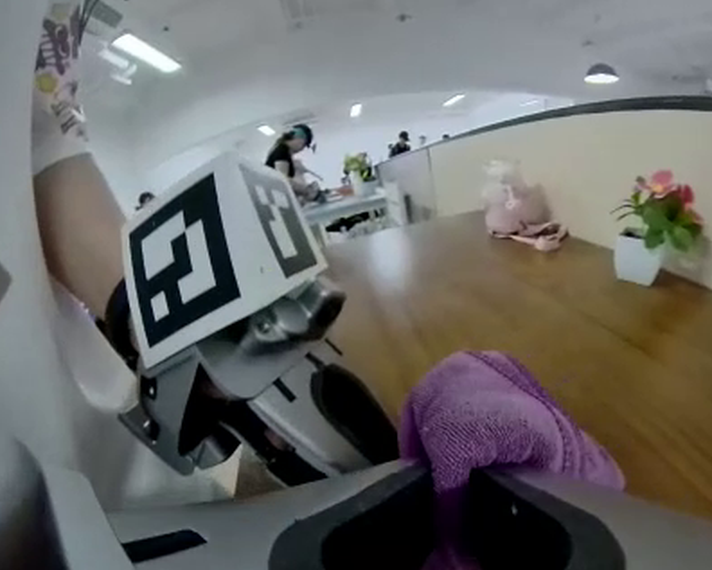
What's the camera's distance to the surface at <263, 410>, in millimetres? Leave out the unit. 98
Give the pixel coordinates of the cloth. <486, 418>
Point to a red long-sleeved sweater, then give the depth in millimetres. Not visible
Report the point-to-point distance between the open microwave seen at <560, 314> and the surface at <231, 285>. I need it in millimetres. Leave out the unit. No open microwave visible
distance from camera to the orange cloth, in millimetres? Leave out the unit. Not visible
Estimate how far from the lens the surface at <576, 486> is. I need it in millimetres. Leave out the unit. 50
